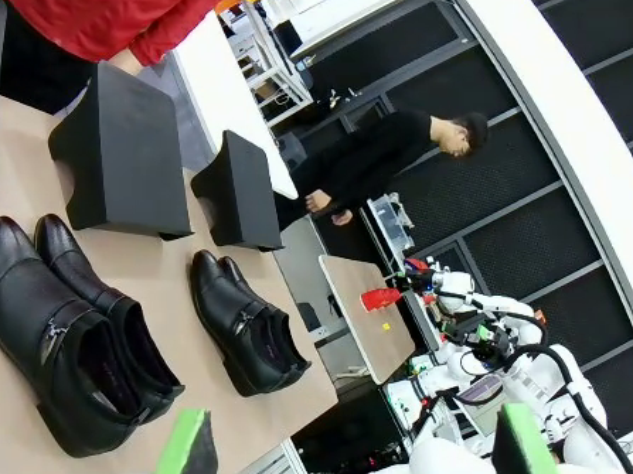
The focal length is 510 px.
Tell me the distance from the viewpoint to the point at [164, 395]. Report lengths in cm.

51.4 cm

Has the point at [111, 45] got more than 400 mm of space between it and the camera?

Yes

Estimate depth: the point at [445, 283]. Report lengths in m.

2.129 m

